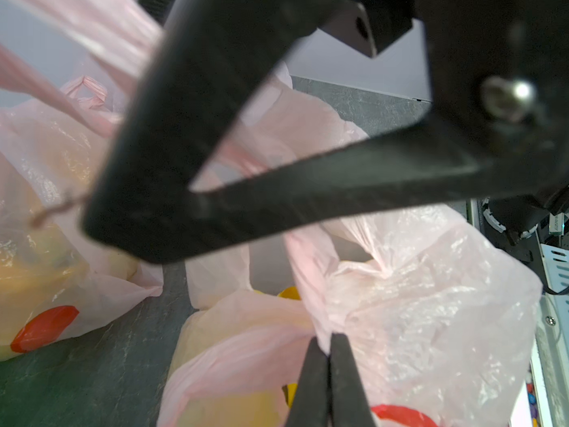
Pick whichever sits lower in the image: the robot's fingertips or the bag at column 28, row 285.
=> the robot's fingertips
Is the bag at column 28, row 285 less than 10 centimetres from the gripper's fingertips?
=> no
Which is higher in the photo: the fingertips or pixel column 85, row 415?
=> the fingertips
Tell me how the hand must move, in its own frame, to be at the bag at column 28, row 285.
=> left 25.4 centimetres, down 8.2 centimetres, forward 11.6 centimetres
